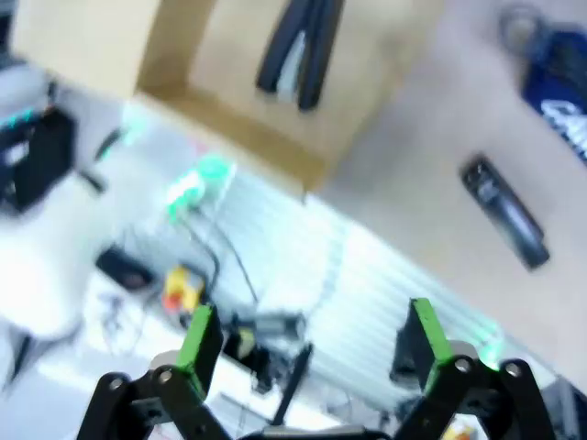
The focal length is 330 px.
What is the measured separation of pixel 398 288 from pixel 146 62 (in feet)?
1.674

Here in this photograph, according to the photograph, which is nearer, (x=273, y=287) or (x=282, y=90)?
(x=282, y=90)

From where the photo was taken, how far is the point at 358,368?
0.725 meters

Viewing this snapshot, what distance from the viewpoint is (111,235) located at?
41.4cm

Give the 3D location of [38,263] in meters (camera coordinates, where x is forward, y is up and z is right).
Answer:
(0.273, -0.037, -0.262)

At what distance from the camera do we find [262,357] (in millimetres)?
735

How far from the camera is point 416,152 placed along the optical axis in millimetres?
292

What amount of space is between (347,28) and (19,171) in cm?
199.0

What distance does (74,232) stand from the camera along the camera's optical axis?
0.334 metres

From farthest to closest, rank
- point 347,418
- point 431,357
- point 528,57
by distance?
1. point 347,418
2. point 528,57
3. point 431,357

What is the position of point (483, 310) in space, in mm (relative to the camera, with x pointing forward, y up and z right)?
(359, -102, 235)

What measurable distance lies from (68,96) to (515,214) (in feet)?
7.803

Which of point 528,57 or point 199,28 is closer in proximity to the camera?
point 528,57

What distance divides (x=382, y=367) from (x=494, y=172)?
22.57 inches

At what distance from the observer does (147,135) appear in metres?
0.522

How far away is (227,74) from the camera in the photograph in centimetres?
30.9

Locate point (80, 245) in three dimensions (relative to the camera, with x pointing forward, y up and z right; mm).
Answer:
(338, -20, -251)

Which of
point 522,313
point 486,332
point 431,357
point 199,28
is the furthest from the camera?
point 486,332

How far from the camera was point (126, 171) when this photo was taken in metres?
0.436

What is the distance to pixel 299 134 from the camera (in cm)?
32.2

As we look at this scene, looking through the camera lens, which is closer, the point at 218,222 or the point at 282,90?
the point at 282,90

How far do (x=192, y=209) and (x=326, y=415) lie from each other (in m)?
0.556

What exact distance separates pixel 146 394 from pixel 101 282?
0.751 m
